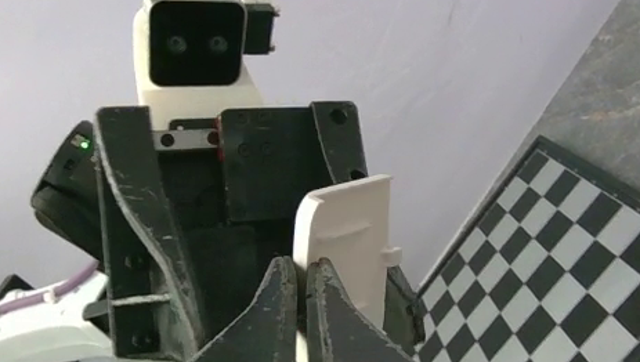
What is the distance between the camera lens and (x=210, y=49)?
269mm

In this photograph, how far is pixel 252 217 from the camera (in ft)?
0.834

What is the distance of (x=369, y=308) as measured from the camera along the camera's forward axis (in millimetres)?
165

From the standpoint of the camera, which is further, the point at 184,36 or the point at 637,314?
the point at 637,314

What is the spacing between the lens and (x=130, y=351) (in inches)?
8.67

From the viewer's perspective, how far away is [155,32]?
0.843 feet

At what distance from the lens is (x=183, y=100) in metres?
0.275

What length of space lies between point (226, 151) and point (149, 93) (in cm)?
4.8

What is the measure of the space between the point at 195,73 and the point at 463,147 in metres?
0.600

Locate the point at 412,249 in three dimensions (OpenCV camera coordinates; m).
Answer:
(0.131, 0.097, 0.846)

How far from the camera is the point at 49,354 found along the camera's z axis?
45.5 cm

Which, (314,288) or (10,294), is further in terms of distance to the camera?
(10,294)

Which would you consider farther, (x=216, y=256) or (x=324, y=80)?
(x=324, y=80)

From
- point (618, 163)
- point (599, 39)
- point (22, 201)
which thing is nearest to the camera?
point (618, 163)

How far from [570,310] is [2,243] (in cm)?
69.4

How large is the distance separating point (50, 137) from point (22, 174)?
0.205 feet

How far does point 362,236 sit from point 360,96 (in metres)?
0.649

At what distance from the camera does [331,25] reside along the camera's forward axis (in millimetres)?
767

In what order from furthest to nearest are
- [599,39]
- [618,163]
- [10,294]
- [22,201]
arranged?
[22,201] → [599,39] → [618,163] → [10,294]

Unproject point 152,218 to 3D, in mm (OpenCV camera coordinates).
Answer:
(-58, 13, 207)

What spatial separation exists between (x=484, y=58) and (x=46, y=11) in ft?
1.825

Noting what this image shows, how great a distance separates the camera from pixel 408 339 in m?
0.195

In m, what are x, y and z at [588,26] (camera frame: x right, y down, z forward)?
(0.355, -0.204, 0.802)
